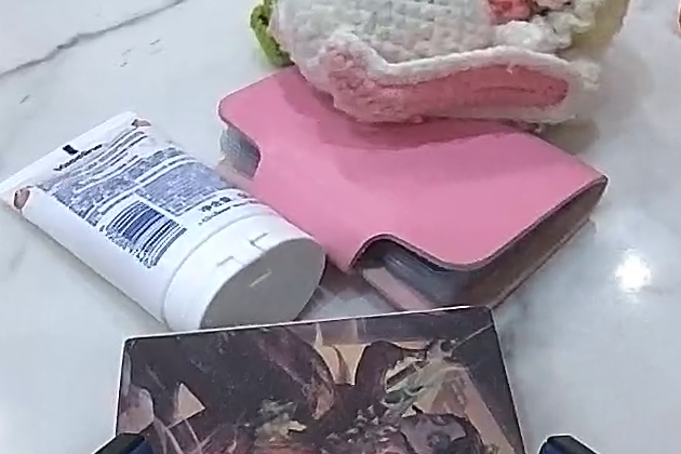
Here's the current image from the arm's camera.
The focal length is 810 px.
> If this photo were flipped horizontally, which side of the white squeeze tube would the pink card wallet appear on, right or left?
left
> To make space for a caption beside the pink card wallet, away from the white squeeze tube, should the image be padded on the left or right edge?
right
